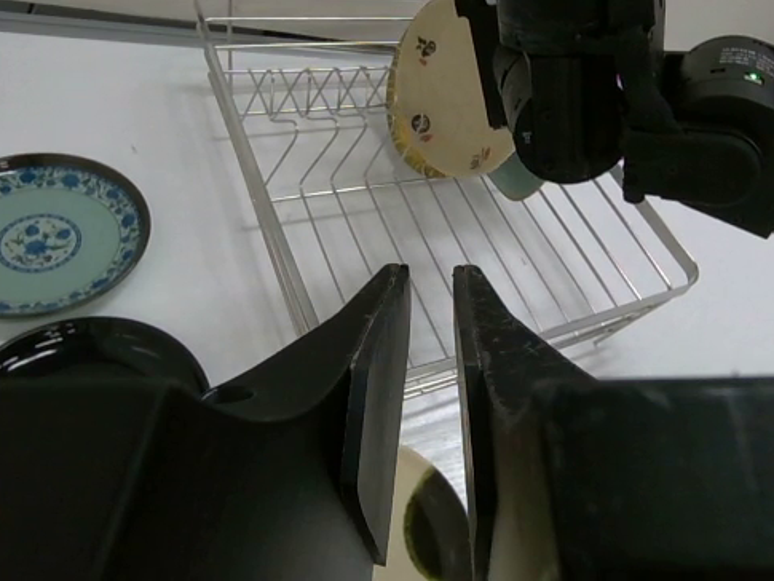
Suppose the black plate at <88, 348> gets bumped rightward in the photo. Does that move it toward the centre? -> Yes
If the black plate at <88, 348> were dragged vertically to the bottom of the photo, would the bottom-left quarter contain it? -> Yes
